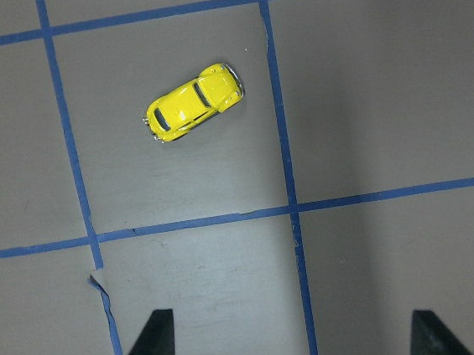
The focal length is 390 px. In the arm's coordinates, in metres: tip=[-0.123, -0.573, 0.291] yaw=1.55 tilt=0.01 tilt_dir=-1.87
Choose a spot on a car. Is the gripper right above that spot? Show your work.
Car: at (217, 90)
Where the gripper would land: (274, 200)
Offset right in the image ≈ -0.058 m
Offset up in the image ≈ 0.125 m
Image right, in the arm's axes = (cos(yaw), sin(yaw)) = (cos(1.55), sin(1.55)) = (0.021, 1.000)
Image up, in the arm's axes = (-sin(yaw), cos(yaw)) = (-1.000, 0.021)
Move = offset right × image right + offset up × image up = -0.058 × (0.021, 1.000) + 0.125 × (-1.000, 0.021) = (-0.126, -0.055) m
Goal = tip + move = (-0.123, -0.573) + (-0.126, -0.055) = (-0.249, -0.628) m
Distance to move = √((-0.126)² + (-0.055)²) = 0.137 m
Lined up (within 0.02 m)? 0.137 ≥ 0.02, so no
